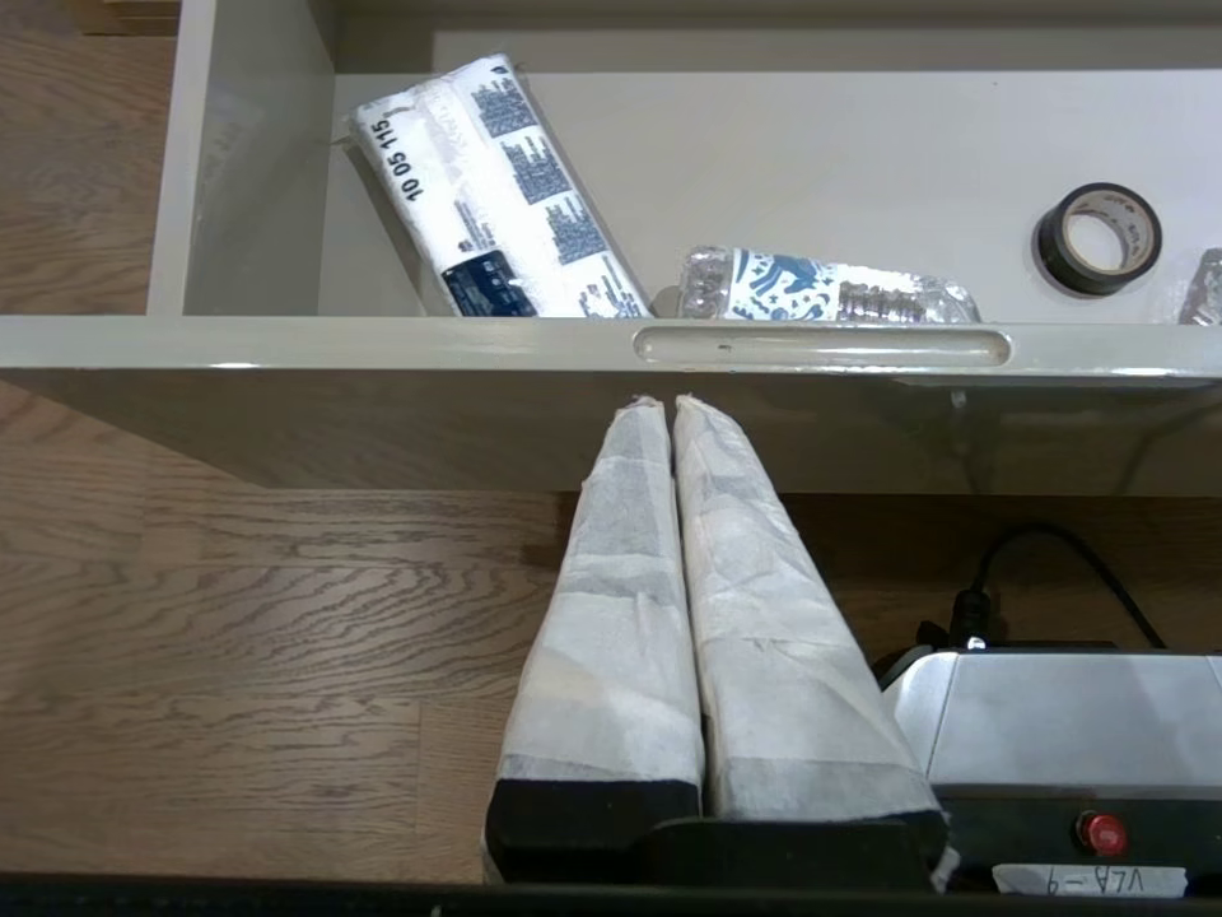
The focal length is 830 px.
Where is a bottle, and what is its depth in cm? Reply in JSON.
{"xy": [742, 284], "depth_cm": 41.4}
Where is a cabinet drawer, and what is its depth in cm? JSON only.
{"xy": [822, 129], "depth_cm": 51.5}
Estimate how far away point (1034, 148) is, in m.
0.52
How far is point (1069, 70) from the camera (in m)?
0.53
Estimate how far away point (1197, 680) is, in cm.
58.6
